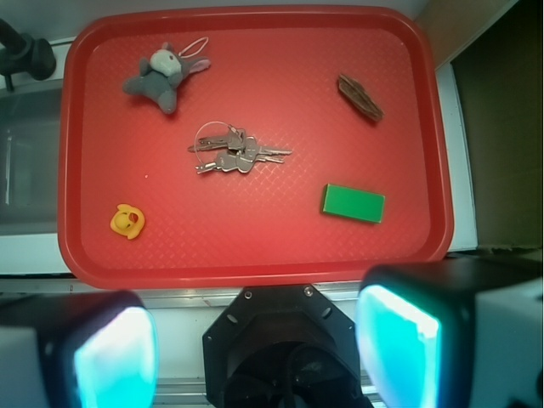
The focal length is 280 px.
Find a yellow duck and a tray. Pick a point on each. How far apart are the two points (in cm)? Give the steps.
Yellow duck: at (128, 222), depth ≈ 27.9 cm
Tray: at (255, 254), depth ≈ 29.4 cm
Offset across the image ≈ 13.2 cm
Depth offset = 29.4 - 27.9 = 1.5 cm
Distance = √(offset across the image² + depth offset²) = √(13.2² + 1.5²) = 13.3 cm
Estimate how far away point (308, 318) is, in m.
0.27
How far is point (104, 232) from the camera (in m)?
0.29
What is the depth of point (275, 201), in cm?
29.9
